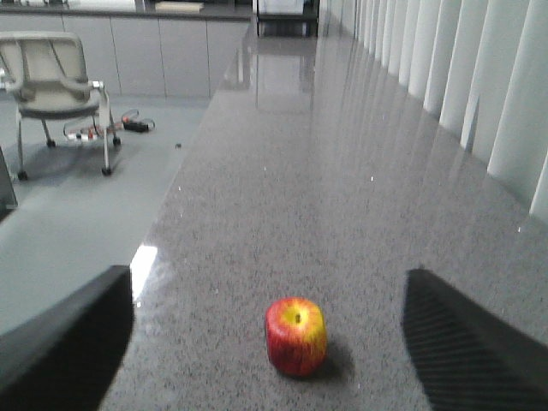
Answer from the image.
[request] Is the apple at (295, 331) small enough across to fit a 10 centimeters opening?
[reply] yes
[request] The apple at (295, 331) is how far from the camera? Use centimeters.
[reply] 42.3 centimeters
